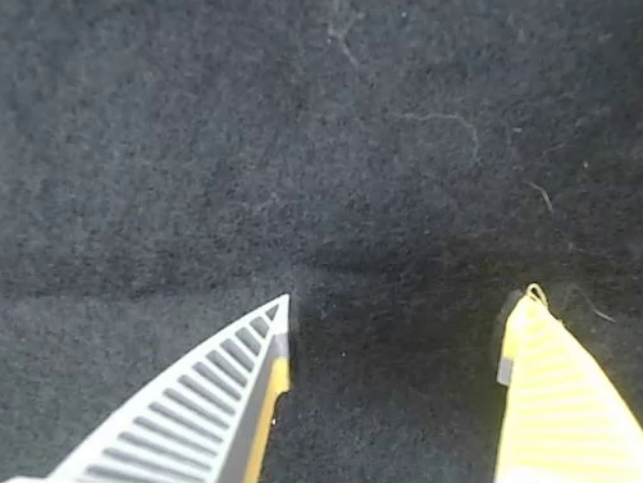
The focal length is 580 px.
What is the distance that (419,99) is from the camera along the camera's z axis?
113mm

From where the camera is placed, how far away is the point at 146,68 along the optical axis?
0.115 meters

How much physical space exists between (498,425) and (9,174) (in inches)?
4.83

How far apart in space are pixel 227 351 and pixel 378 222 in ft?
0.135

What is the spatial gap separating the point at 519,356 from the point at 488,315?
0.024 metres

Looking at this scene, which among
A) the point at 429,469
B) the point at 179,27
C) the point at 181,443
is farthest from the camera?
the point at 429,469

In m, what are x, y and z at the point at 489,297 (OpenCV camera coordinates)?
(0.036, 0.012, 0.126)

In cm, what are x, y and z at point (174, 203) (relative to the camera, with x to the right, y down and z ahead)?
(-3.1, -0.8, 12.5)

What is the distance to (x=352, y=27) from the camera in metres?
0.109

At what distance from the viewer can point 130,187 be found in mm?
124

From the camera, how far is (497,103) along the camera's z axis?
11.2 cm

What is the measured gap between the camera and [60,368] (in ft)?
0.463

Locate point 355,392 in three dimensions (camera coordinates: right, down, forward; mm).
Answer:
(8, 35, 137)

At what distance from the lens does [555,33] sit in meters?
0.107

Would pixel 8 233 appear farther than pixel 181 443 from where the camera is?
Yes

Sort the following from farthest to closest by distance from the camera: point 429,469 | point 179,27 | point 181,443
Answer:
point 429,469
point 179,27
point 181,443

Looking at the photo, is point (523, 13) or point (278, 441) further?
point (278, 441)

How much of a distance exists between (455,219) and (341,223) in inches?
0.94

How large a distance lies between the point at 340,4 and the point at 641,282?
0.084m

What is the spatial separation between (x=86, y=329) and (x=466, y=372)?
0.290ft

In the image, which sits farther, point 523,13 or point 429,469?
point 429,469

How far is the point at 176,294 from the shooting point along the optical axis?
5.23 inches

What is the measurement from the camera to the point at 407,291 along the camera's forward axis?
12.7 cm
